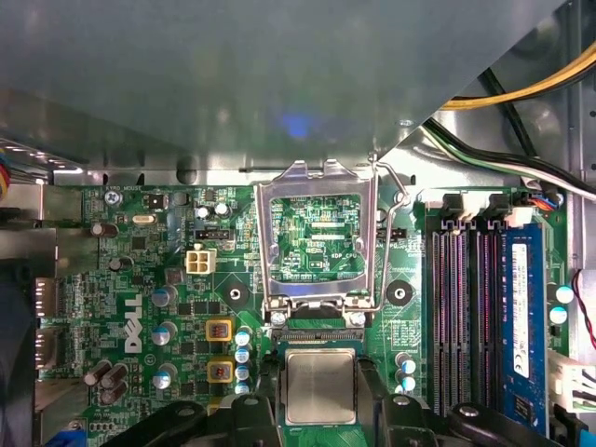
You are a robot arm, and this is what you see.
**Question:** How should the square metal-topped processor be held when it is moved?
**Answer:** Gently, by its edges

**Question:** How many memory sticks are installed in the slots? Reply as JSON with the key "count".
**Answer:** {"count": 1}

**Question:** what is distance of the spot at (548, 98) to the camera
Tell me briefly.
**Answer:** Approximately 18.5 centimetres.

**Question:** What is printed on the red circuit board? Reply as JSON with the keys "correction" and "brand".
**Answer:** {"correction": "the circuit board is green, not red", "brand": "DELL"}

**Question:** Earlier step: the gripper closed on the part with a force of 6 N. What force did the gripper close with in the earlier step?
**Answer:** 6 N

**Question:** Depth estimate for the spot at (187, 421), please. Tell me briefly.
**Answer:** 9.5 centimetres.

